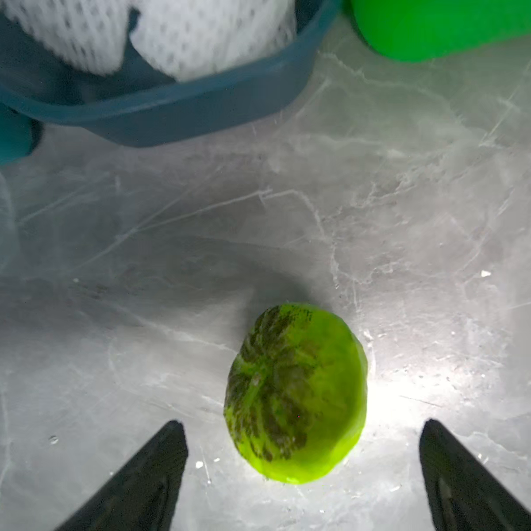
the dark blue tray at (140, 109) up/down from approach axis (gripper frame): 8.7 cm up
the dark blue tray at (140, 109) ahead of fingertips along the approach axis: 7.3 cm
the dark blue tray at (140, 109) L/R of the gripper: left
